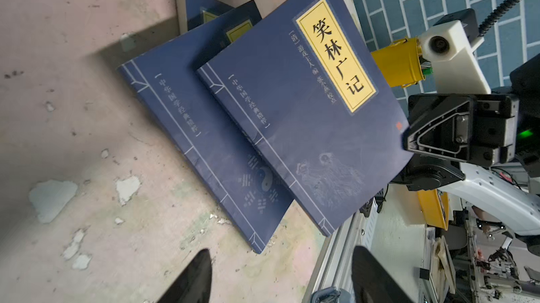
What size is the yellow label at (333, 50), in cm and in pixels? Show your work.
True size ≈ 9.1 cm
Edge pixels: (310, 8), (363, 103)
Size in pixels = sqrt((363 - 310)^2 + (103 - 8)^2) = 109 px
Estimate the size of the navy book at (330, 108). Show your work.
True size ≈ 18.2 cm
Edge pixels: (261, 20), (388, 181)
Size in pixels = sqrt((388 - 261)^2 + (181 - 20)^2) = 205 px
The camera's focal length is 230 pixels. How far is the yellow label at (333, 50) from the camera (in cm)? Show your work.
Depth = focal length * true size / size in pixels = 230 * 9.1 / 109 = 19.2 cm
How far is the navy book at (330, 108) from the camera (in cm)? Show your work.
Depth = focal length * true size / size in pixels = 230 * 18.2 / 205 = 20.4 cm
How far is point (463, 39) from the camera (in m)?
0.221
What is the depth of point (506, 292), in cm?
224.5
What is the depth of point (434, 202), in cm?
78.3
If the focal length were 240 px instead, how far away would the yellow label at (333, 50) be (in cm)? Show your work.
Depth = focal length * true size / size in pixels = 240 * 9.1 / 109 = 20.0 cm
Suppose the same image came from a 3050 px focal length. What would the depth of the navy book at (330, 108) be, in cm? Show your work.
Depth = focal length * true size / size in pixels = 3050 * 18.2 / 205 = 270.8 cm
